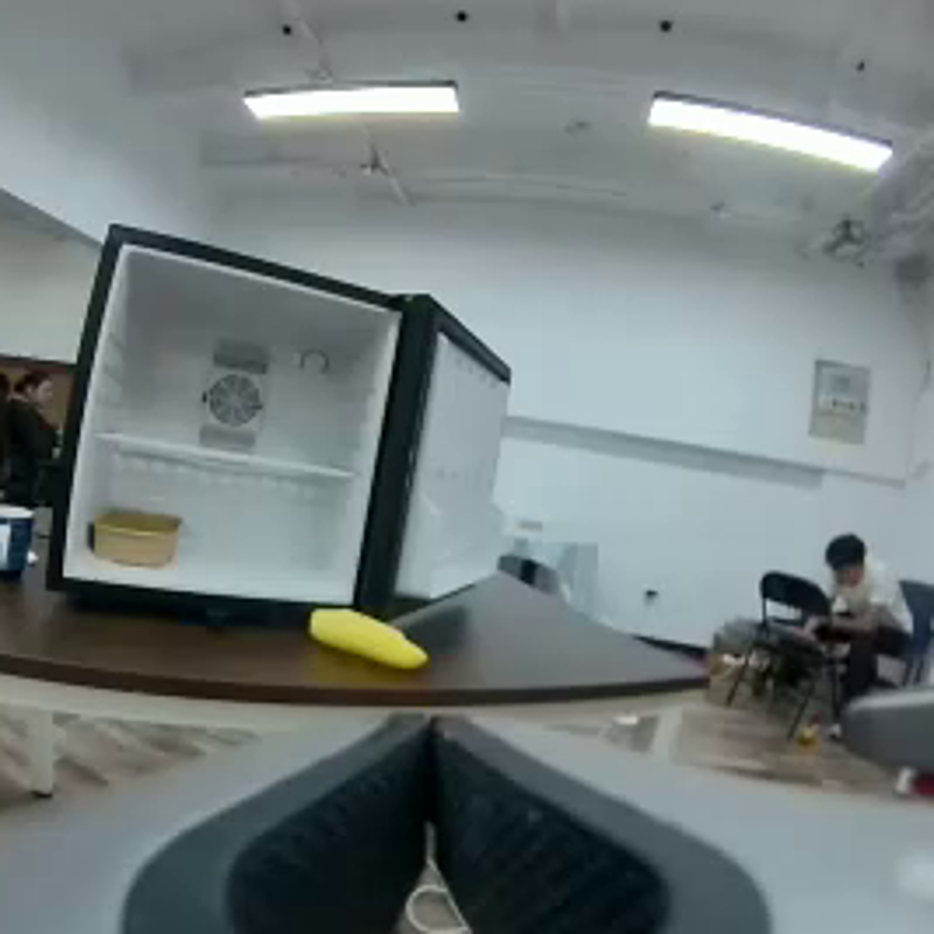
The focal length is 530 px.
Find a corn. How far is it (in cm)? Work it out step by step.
Position in the image: (372, 638)
Endpoints: (308, 620), (428, 657)
Size in the image = √((428 - 308)² + (657 - 620)²) = 126 px
Physical size ≈ 16.7 cm
Distance from the camera = focal length · physical size / size in the image = 530 · 16.7 / 126 = 70.2 cm
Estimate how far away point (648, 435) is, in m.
3.56
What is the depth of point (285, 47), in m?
2.80
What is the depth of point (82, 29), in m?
2.53
